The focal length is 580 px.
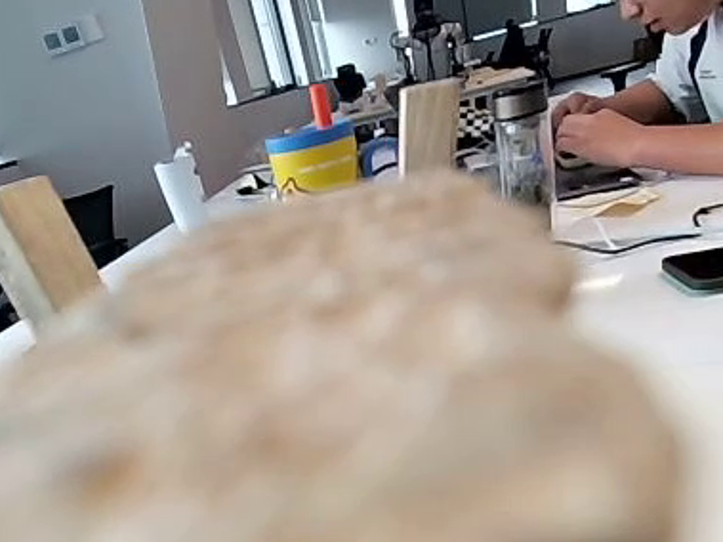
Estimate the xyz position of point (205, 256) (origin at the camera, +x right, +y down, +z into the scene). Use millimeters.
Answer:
(-22, -2, 81)

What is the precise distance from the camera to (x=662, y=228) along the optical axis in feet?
2.283

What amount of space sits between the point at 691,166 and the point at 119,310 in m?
0.952

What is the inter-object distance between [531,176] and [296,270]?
27.81 inches

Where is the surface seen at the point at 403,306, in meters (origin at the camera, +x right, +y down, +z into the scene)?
(0.005, 0.004, 0.067)

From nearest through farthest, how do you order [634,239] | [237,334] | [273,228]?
[237,334], [273,228], [634,239]

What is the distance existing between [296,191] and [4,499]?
0.505 m

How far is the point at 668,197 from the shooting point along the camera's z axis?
0.800 metres

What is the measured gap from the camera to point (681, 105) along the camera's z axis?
113.7cm

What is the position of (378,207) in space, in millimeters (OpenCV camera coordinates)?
(3, -10, 91)

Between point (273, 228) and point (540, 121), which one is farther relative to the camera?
point (540, 121)

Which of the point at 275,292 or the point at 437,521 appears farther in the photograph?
the point at 275,292

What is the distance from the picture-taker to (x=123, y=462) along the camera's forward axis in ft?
0.159

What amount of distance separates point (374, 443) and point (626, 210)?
81.7 centimetres

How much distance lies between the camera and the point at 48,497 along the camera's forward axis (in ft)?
0.151

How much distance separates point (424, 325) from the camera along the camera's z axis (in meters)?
0.064

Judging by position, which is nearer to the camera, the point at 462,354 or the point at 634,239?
the point at 462,354

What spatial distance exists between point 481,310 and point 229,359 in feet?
0.095

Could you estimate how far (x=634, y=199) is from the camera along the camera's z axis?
2.696ft

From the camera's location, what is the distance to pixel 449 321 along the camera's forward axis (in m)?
0.065

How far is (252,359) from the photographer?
59 millimetres

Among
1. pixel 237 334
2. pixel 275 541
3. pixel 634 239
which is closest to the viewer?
pixel 275 541

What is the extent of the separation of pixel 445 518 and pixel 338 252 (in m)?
0.043
